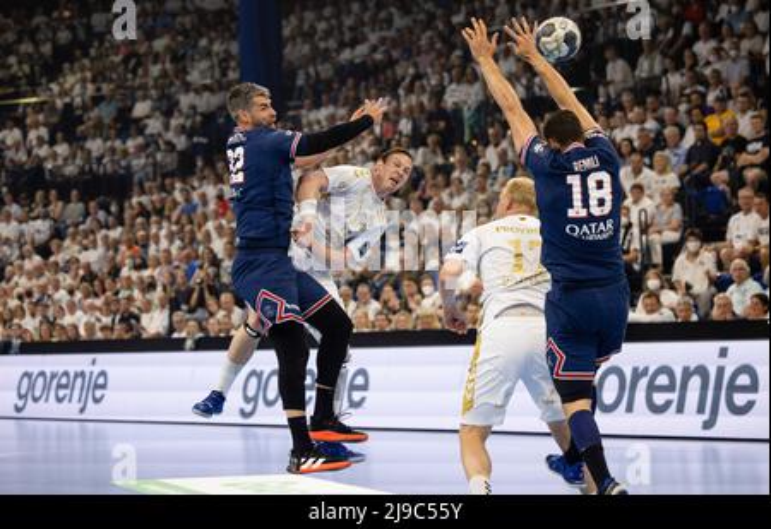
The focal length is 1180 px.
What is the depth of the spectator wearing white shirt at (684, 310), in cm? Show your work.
Endpoints: (686, 296), (686, 322)
Real size ≈ 32.3 cm
Size in the image = 322 − 296 = 26 px
Distance from the camera = focal length × real size ÷ size in the image = 1180 × 32.3 ÷ 26 = 1465.9 cm
